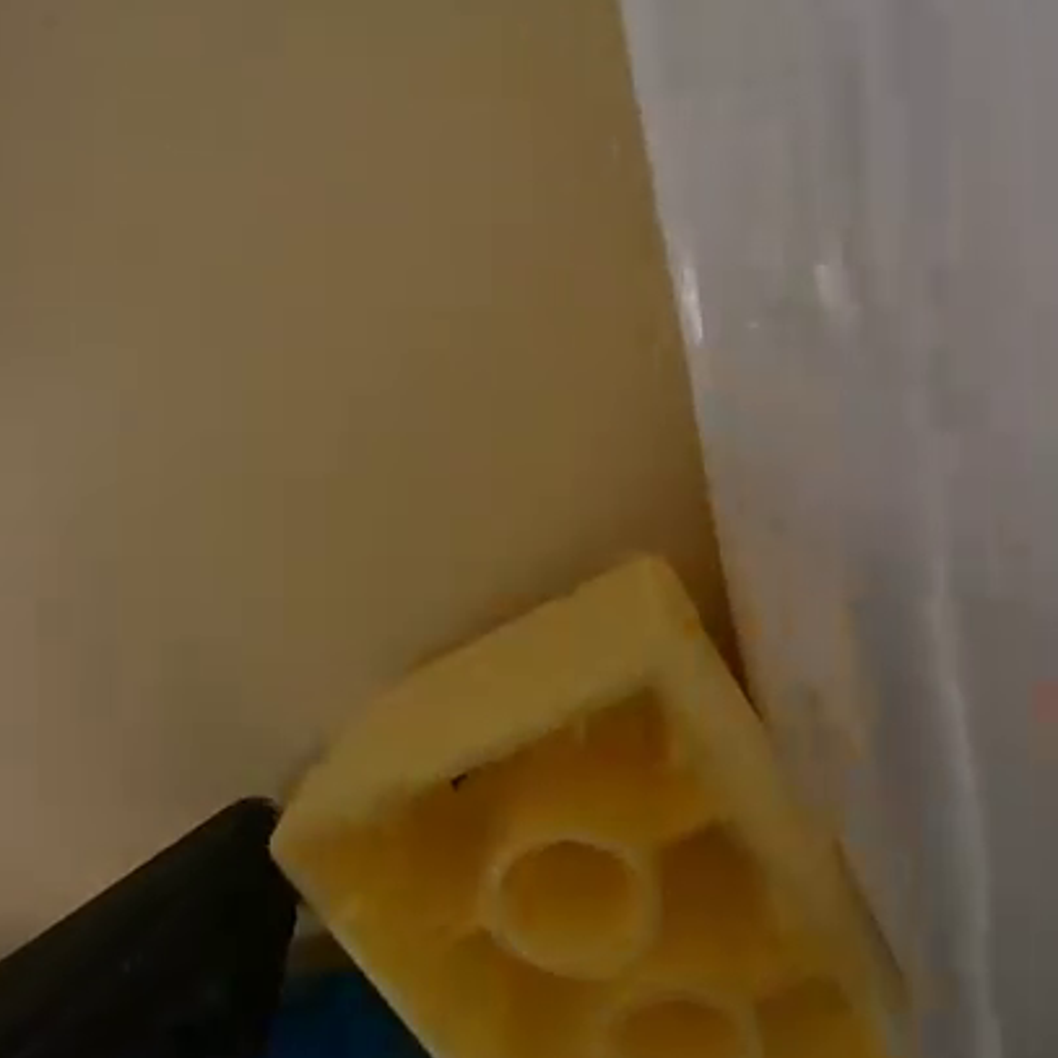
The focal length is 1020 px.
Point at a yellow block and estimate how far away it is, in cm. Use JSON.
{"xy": [573, 952], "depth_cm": 7.1}
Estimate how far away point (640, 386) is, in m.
0.09
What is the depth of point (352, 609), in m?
0.09
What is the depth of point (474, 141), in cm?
8.1
